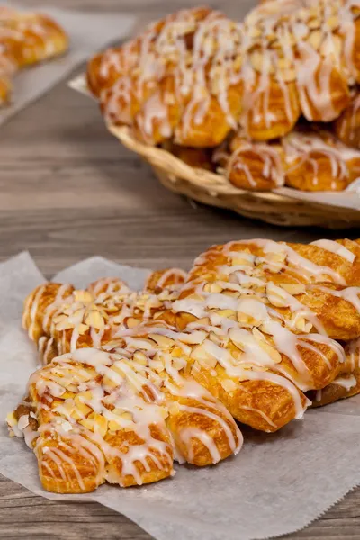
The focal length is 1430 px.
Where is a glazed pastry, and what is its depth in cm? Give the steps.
Position in the image: (118, 422)
Endpoints: (8, 417), (237, 427)
Size in the image = √((237 − 8)² + (427 − 417)²) = 229 px
True size ≈ 9.5 cm
Depth = focal length × true size / size in the image = 1430 × 9.5 / 229 = 59.3 cm
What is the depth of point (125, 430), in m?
0.588
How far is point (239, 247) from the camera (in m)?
0.674
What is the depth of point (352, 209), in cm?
76.2
